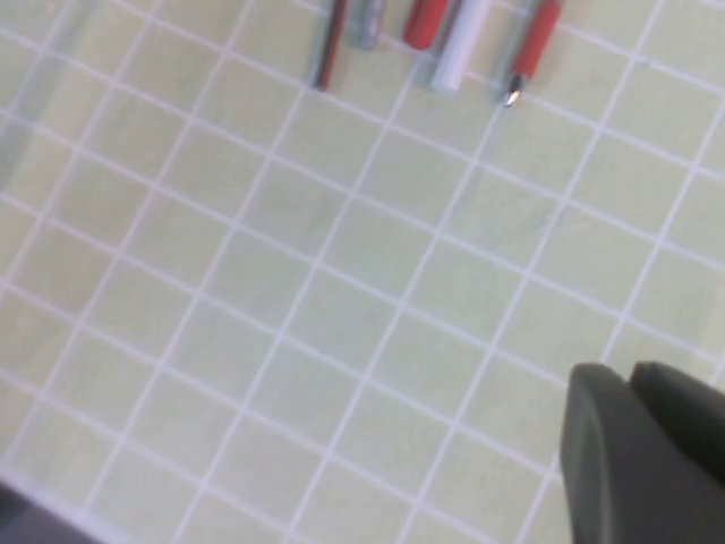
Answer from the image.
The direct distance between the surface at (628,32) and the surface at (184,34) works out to 23.0 centimeters.
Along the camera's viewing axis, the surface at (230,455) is 34.0 centimeters out.
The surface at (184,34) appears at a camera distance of 37.2 centimeters.
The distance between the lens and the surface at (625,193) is 33.4 centimeters.
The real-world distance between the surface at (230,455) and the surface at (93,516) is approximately 7.6 centimeters.
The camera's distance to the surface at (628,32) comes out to 34.3 centimeters.
